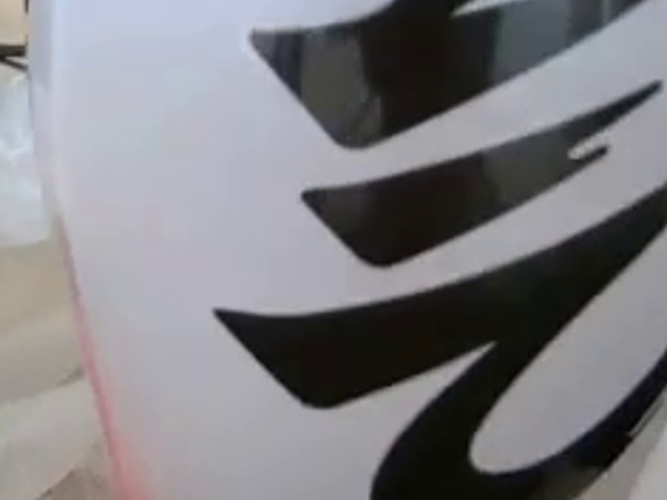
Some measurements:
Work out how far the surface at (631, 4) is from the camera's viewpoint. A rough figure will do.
6 centimeters
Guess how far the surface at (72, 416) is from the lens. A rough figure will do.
23 centimeters
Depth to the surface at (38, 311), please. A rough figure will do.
23 centimeters
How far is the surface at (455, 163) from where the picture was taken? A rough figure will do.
6 centimeters
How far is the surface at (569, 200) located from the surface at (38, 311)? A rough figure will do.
19 centimeters
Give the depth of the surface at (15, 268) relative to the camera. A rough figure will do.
23 centimeters
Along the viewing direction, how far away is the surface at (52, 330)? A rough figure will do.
24 centimeters
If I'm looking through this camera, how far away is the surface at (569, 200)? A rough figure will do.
7 centimeters
